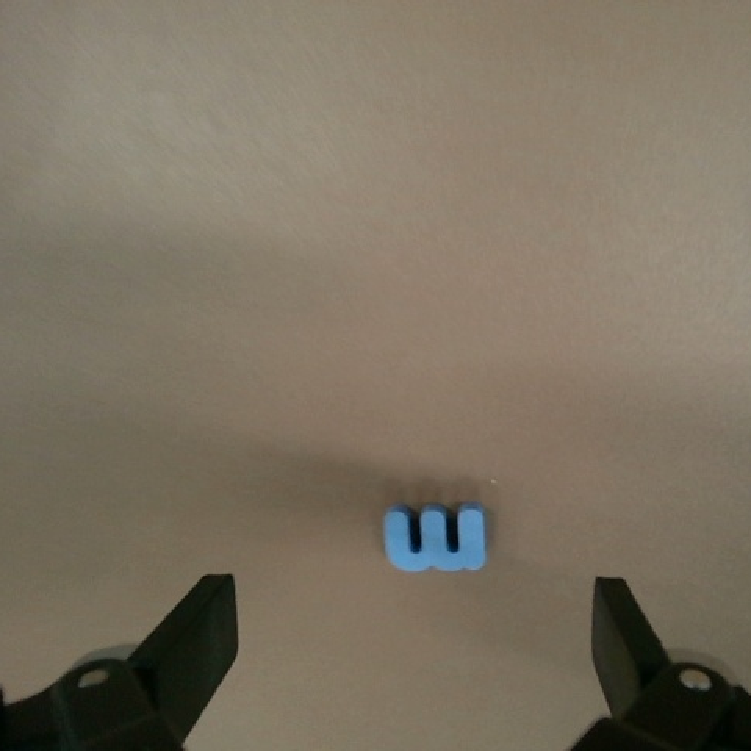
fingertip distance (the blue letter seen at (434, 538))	59 millimetres.
